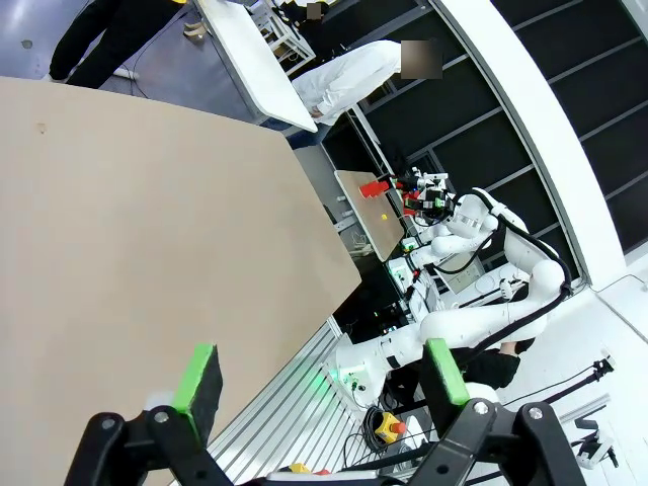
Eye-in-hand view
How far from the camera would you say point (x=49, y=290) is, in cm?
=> 32.6
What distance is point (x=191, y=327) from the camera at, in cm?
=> 50.0
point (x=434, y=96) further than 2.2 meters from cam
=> yes
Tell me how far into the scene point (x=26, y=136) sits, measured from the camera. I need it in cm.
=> 35.7
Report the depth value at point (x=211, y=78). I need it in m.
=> 2.862
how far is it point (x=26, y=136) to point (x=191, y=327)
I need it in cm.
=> 36.2
